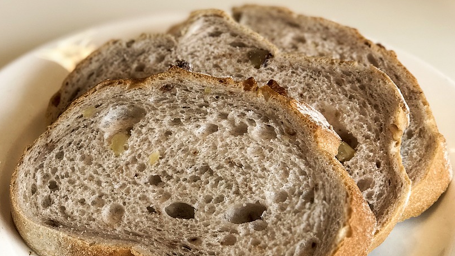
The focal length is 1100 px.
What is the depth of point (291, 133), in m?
0.38
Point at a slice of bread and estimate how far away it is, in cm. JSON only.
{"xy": [196, 197], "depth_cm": 37.9}
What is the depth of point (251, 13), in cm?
47.0
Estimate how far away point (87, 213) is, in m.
0.39
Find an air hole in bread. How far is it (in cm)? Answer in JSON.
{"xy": [121, 120], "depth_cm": 40.2}
